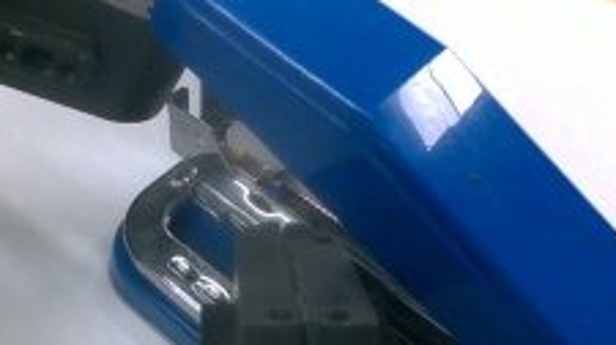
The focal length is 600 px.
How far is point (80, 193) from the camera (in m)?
0.153
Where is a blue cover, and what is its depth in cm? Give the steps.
Location: (351, 94)
Edge pixels: (404, 284), (539, 152)
Size in the image = sqrt((539 - 404)**2 + (284 - 152)**2) = 189 px
Real size ~ 2.5 cm
Depth = focal length * real size / size in the image = 600 * 2.5 / 189 = 7.9 cm
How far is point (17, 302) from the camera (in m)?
0.133
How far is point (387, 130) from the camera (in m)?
0.083
